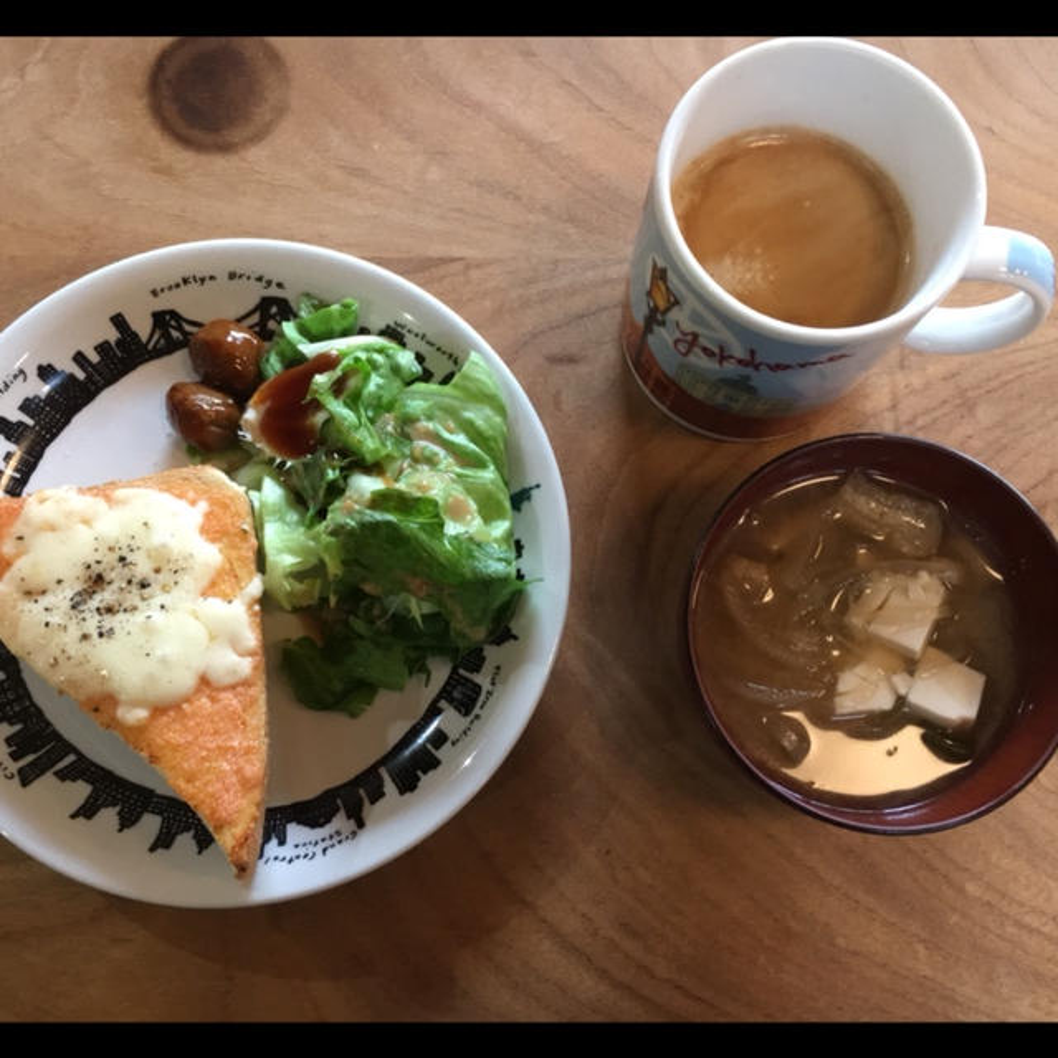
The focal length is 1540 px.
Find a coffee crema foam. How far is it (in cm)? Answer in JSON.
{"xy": [797, 227], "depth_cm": 45.9}
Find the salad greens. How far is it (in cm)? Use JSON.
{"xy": [382, 511], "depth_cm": 47.2}
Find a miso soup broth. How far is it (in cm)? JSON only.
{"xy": [855, 637], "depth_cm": 47.4}
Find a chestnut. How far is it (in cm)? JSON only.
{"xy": [227, 357], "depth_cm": 49.0}
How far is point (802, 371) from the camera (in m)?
0.431
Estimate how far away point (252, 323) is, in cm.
50.5
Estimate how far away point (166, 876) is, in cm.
46.8
